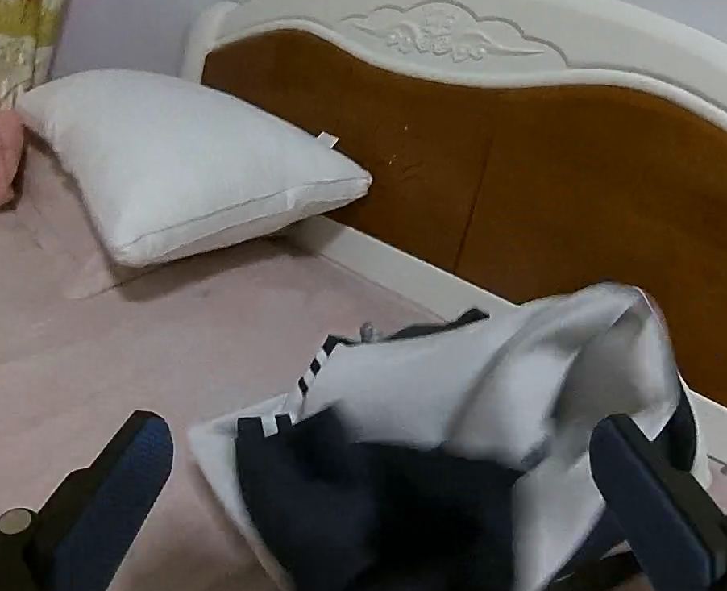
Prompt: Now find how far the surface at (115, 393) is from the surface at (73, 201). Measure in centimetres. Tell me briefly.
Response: Straight line: 43.3 cm.

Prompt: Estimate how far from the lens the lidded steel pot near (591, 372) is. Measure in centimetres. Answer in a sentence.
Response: I'd need a view that shows the lidded steel pot, and this one doesn't.

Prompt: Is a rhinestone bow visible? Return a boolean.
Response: False

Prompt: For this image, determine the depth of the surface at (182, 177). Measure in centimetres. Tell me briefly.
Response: About 56.9 cm from the camera.

